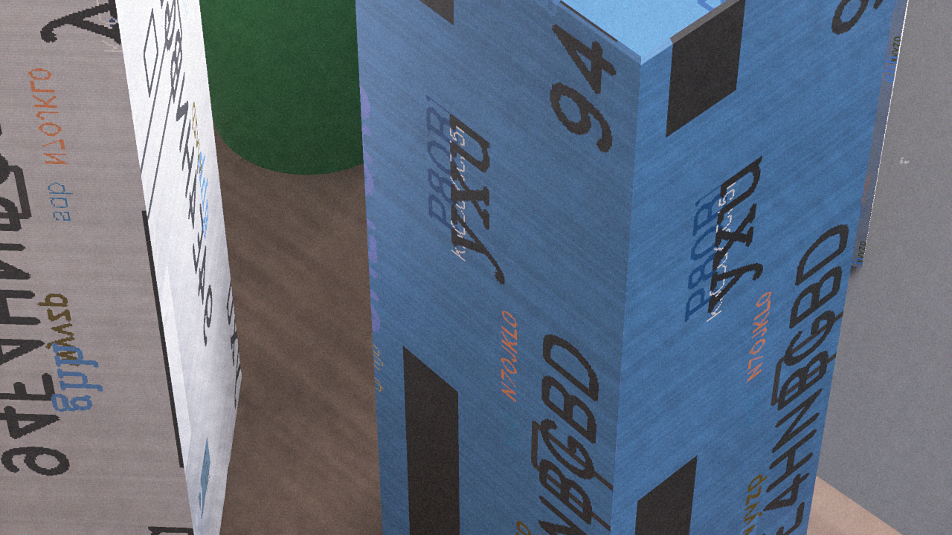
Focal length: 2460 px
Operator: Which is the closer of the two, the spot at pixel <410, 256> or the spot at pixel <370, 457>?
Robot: the spot at pixel <410, 256>
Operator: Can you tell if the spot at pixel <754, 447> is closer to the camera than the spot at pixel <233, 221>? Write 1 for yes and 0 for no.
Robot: 1
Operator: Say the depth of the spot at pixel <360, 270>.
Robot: 0.648 m
